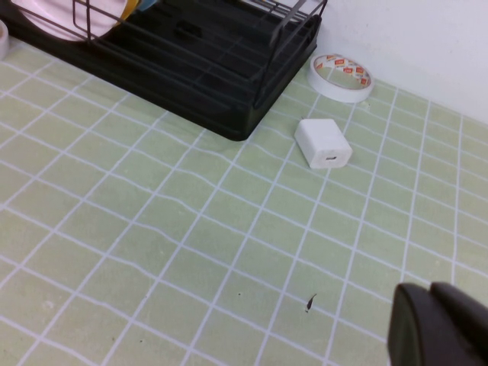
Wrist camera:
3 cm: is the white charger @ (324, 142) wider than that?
Yes.
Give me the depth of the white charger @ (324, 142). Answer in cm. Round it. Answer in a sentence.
The camera sees the white charger @ (324, 142) at a depth of 50 cm.
